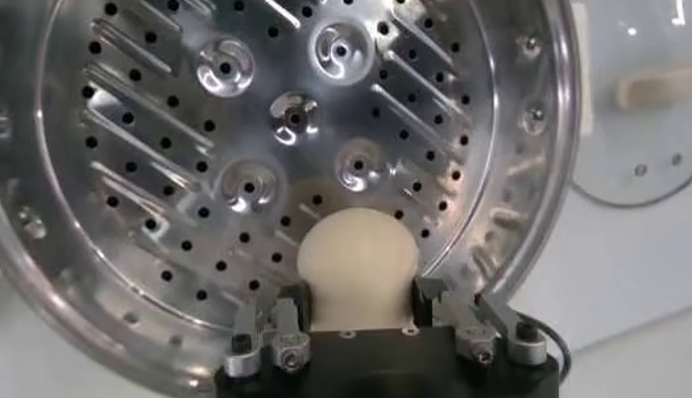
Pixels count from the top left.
### Is it the case that the surface at (658, 149) is closer to the camera than the baozi at pixel (357, 266)? (yes/no)
no

### distance from camera to the steamer at pixel (152, 99)? A rough figure will do.
approx. 25 cm

### Where along the depth axis is the surface at (260, 216), counting from the camera? A rough figure will do.
approx. 27 cm

